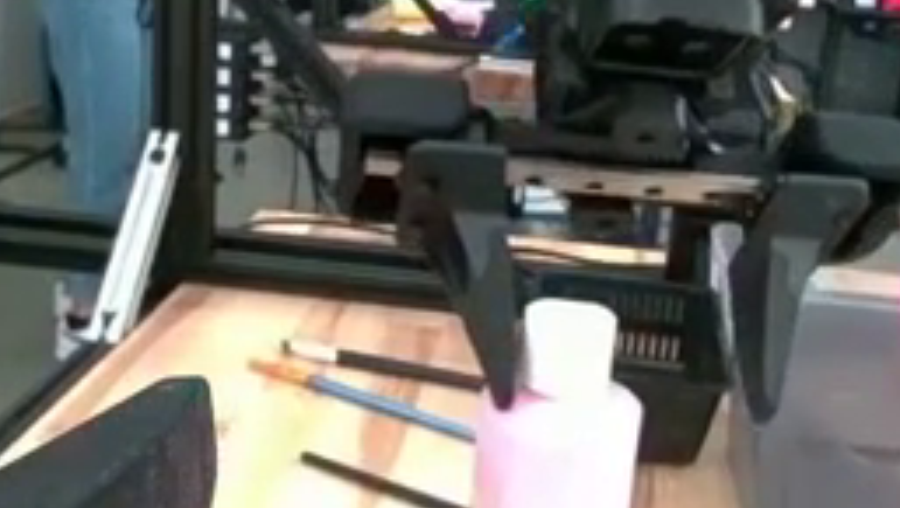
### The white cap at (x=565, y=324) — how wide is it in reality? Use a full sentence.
To fit around the white cap at (x=565, y=324), the fingers should spread 2.6 centimeters.

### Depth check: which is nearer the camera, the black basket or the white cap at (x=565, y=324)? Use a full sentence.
Checking the black basket against the white cap at (x=565, y=324), the one with less depth is the white cap.

